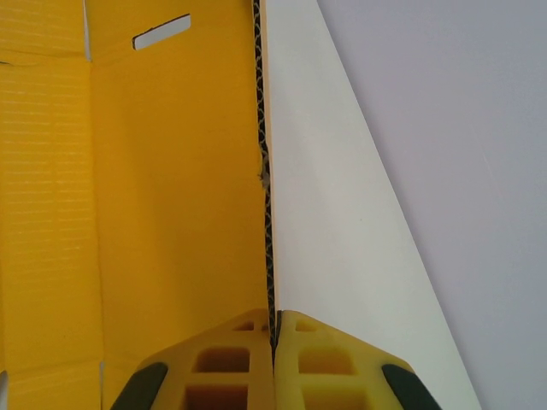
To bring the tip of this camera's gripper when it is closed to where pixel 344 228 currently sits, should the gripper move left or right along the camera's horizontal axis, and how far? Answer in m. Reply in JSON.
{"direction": "right", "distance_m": 0.075}

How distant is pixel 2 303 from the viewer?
14.0 centimetres

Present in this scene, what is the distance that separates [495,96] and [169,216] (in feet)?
1.268

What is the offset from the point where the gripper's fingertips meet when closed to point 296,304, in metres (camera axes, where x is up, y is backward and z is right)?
(-0.050, -0.191, 0.017)

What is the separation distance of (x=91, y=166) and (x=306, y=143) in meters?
0.244

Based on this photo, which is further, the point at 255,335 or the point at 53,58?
the point at 53,58

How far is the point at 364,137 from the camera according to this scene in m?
0.460

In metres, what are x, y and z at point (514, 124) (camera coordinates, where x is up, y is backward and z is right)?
(0.088, -0.360, 0.261)

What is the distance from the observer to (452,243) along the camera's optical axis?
17.24 inches

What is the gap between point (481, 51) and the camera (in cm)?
36.5

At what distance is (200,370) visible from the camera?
67 millimetres

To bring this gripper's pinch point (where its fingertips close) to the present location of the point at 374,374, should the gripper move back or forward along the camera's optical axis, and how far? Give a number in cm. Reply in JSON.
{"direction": "back", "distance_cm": 3.3}

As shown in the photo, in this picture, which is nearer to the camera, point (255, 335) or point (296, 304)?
point (255, 335)

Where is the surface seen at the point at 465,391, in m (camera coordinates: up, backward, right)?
(-0.247, -0.436, 0.251)

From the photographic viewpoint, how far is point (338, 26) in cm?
47.5

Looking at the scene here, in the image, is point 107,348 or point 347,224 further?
point 347,224

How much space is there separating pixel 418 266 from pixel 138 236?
0.402 metres

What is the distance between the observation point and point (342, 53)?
0.481m

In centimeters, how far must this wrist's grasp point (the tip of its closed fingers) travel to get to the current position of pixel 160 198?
8.0

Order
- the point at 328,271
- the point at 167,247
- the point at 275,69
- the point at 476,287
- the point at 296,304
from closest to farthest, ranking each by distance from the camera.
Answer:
the point at 167,247
the point at 296,304
the point at 328,271
the point at 275,69
the point at 476,287

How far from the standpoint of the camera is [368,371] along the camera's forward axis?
0.061m

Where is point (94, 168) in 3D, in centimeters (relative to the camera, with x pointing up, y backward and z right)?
(1.7, -16.1, -8.8)

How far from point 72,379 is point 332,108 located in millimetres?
380

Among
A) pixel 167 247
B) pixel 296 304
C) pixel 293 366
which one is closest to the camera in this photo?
pixel 293 366

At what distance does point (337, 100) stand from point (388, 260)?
0.217m

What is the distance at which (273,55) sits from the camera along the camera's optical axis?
1.229 ft

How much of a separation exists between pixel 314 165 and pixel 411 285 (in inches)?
8.08
